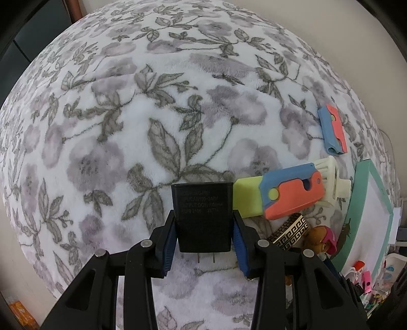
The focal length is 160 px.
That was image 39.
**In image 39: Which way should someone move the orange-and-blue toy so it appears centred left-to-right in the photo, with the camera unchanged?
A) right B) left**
B) left

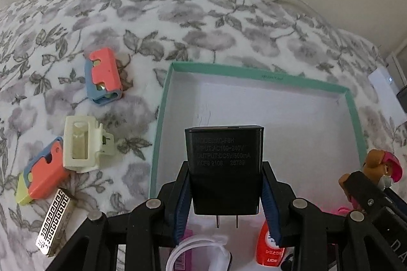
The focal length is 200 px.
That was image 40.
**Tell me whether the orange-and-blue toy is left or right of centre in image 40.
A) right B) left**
B) left

